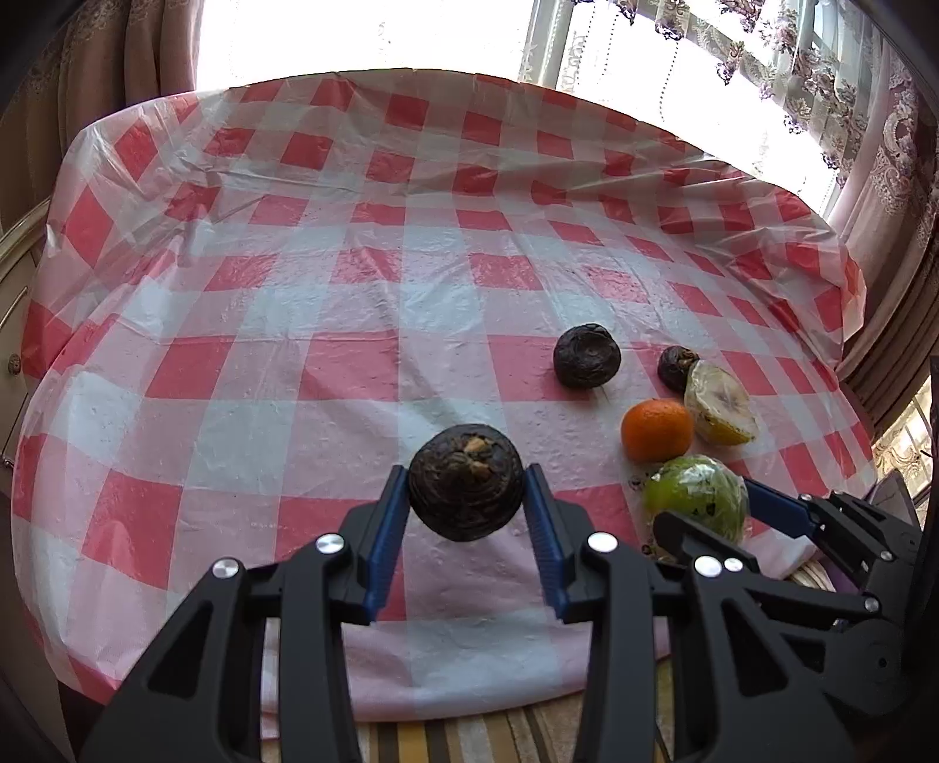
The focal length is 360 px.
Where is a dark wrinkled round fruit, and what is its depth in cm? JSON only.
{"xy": [464, 478], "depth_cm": 10.6}
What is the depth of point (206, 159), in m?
0.282
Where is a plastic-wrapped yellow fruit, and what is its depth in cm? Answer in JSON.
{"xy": [715, 398], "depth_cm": 18.5}
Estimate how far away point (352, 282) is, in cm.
25.3
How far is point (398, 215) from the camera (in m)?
0.344
